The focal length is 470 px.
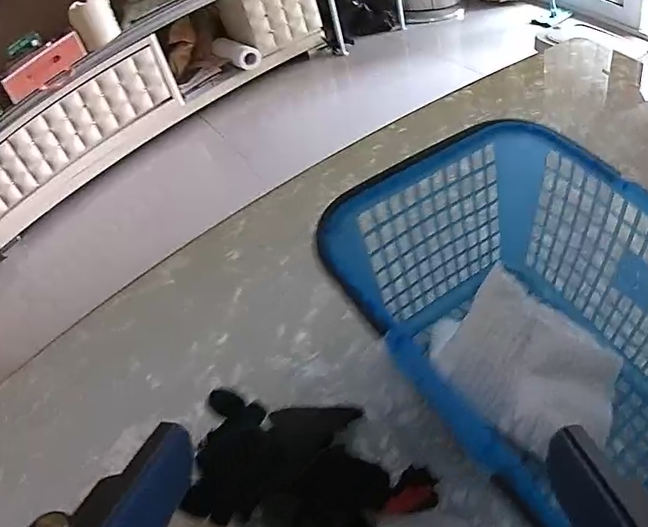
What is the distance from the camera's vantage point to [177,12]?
127.5 centimetres

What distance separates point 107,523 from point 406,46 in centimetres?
179.6

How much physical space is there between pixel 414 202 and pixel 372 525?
0.670 feet

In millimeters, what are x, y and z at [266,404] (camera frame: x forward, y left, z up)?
(347, 45, -107)

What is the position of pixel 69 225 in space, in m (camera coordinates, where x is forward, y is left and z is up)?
(1.347, 0.816, 0.130)

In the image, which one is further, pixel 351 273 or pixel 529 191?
pixel 529 191

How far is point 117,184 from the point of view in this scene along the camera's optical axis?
4.644 feet

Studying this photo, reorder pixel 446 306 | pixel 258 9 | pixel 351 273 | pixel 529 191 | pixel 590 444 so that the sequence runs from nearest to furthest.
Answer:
pixel 590 444
pixel 351 273
pixel 529 191
pixel 446 306
pixel 258 9

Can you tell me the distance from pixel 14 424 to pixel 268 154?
3.496ft

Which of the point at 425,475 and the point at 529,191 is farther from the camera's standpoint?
the point at 529,191

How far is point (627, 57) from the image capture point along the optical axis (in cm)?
56.8

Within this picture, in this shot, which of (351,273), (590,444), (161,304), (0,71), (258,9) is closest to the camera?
(590,444)

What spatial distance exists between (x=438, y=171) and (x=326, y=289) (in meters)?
0.158

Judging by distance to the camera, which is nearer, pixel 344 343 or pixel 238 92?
pixel 344 343

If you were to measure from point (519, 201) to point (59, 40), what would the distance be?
135.0 centimetres

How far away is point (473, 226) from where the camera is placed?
0.334 m

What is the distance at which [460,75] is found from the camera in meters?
1.425

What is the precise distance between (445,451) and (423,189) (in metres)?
0.174

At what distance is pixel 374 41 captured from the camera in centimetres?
168.3

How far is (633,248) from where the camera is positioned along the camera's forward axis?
252 millimetres

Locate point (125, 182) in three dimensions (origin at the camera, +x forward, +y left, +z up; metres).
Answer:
(1.413, 0.644, 0.267)

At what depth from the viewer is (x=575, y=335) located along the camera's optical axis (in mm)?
275

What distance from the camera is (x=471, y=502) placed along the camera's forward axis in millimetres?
264
